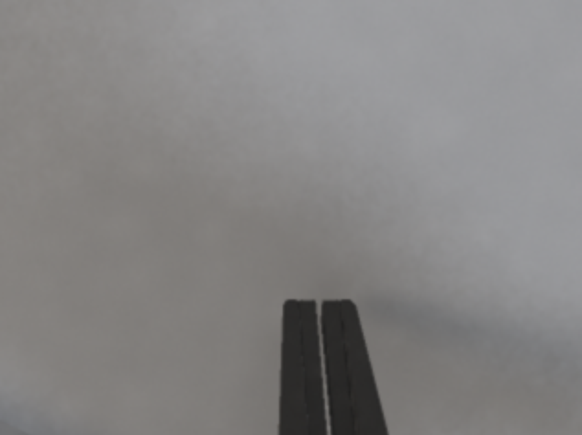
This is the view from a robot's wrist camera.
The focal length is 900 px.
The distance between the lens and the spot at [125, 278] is 13 centimeters.
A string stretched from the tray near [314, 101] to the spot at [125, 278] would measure 4 centimeters.
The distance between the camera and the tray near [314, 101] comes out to 11 centimeters.
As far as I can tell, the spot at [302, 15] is 11 centimeters from the camera.
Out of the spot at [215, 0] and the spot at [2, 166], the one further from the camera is the spot at [2, 166].
